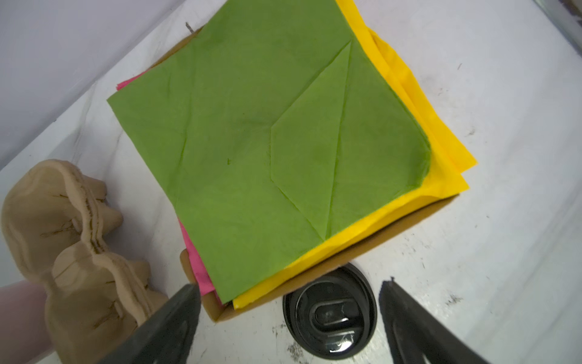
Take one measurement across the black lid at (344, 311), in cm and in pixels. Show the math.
Physical span ≈ 8.2 cm
Edges: (294, 338), (373, 297)
Span in pixels = √((373 − 294)² + (338 − 297)²) = 89 px
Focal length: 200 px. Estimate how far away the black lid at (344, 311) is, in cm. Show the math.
Depth = focal length × physical span / span in pixels = 200 × 8.2 / 89 = 18.4 cm
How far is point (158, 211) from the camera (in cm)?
24.0
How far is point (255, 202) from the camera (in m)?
0.17
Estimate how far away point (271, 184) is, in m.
0.17
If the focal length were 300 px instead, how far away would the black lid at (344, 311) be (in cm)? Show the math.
Depth = focal length × physical span / span in pixels = 300 × 8.2 / 89 = 27.6 cm
